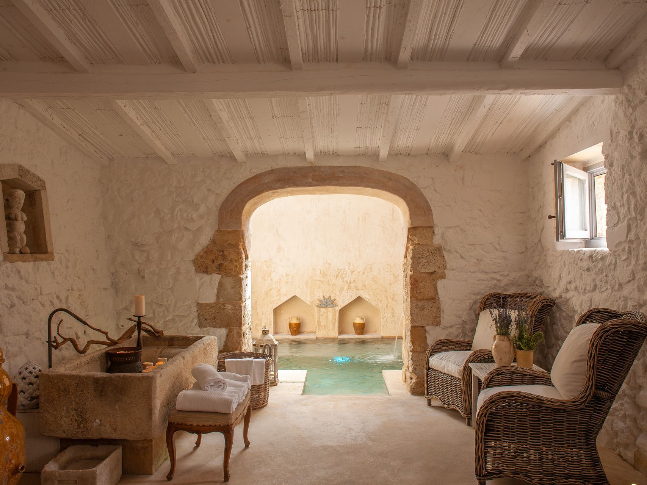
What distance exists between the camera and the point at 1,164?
118 inches

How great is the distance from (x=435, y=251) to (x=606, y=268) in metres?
1.58

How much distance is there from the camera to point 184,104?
339 centimetres

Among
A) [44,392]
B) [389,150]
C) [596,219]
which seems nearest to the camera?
[44,392]

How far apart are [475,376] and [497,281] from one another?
1.41m

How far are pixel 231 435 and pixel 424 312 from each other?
2341 mm

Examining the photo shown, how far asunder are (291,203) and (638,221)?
7.27 metres

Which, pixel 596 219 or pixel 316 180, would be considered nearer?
pixel 596 219

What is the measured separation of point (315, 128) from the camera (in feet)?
12.6

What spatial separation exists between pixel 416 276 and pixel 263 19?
276cm

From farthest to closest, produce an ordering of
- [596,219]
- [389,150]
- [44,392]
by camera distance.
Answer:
[389,150]
[596,219]
[44,392]

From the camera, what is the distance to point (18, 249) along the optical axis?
3154mm

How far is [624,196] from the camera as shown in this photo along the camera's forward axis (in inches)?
112

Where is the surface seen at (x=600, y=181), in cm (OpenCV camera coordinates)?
(222, -49, 381)

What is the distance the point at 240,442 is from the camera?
3.21m

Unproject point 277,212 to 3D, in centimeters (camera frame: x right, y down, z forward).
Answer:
(-91, -59, 952)

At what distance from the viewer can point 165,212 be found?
4556 millimetres

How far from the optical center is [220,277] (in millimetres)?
4527

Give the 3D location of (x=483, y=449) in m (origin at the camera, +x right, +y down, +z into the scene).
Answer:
(0.79, 1.02, 2.35)

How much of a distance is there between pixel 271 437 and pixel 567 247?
2.66 meters

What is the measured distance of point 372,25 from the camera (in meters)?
2.45

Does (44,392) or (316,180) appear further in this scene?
(316,180)

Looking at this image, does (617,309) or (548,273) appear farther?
(548,273)
